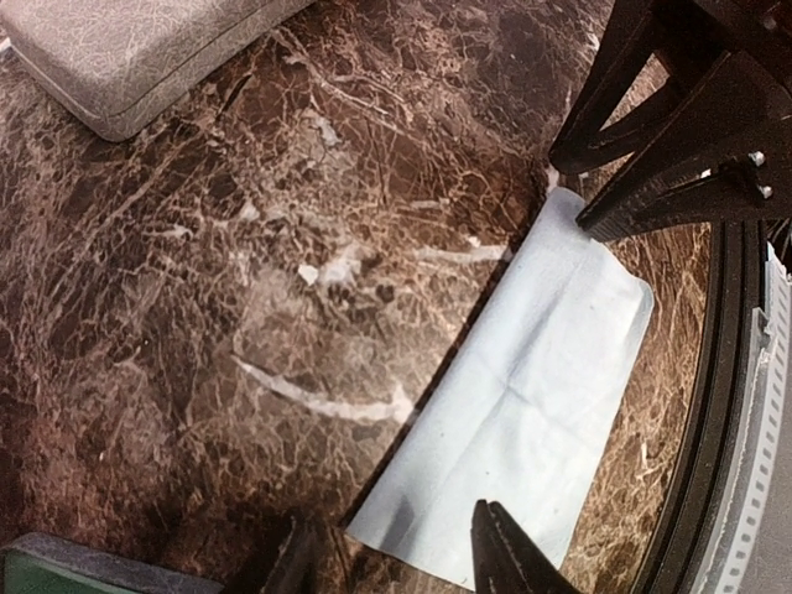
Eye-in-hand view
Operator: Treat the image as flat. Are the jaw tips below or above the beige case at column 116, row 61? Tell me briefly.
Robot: The jaw tips appear below the beige case at column 116, row 61 in the image.
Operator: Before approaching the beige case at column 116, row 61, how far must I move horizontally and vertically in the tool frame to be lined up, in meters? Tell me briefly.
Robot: It's 0.067 m left and 0.108 m up.
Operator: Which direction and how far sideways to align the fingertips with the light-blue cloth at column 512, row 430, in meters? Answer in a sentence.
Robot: In the left-right direction, the light-blue cloth at column 512, row 430 is displaced from the claw by 0.038 m right.
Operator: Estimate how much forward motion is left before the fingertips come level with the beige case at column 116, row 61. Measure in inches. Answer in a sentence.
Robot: Along where the gripper points, the separation between its tips and the beige case at column 116, row 61 is 1.2 in.
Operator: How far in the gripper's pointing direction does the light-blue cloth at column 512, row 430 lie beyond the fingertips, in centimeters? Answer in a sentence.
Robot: The axial distance from the jaws to the light-blue cloth at column 512, row 430 is 3.7 cm.
